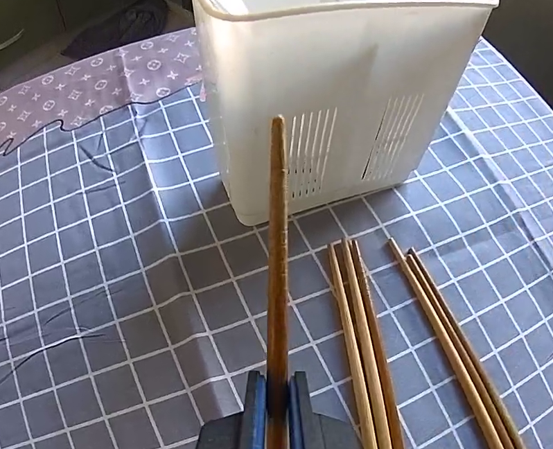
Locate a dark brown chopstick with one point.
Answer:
[278,256]

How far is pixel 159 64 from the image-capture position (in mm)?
372

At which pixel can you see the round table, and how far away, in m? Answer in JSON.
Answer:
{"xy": [56, 269], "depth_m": 0.261}

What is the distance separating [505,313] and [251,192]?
0.186 metres

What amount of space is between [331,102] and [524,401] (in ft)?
0.711

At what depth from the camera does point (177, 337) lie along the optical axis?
9.44 inches

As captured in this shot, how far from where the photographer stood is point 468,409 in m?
0.221

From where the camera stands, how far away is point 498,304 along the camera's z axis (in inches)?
10.15

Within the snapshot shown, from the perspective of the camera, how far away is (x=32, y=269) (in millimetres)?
260

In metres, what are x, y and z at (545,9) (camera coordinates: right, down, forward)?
(0.500, -0.427, 0.614)

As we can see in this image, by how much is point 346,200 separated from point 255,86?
0.456 feet

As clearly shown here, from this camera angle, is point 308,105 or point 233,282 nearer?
point 308,105

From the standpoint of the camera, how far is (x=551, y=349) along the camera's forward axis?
0.241 metres

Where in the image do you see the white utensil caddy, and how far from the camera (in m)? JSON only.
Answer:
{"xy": [332, 105], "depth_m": 0.204}

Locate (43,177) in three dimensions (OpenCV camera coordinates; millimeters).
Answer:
(-184, -43, 302)

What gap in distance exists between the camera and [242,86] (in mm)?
176

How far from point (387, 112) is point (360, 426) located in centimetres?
17.3

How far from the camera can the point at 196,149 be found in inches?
12.51

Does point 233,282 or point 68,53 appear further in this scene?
point 68,53

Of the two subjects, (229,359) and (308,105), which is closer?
(308,105)
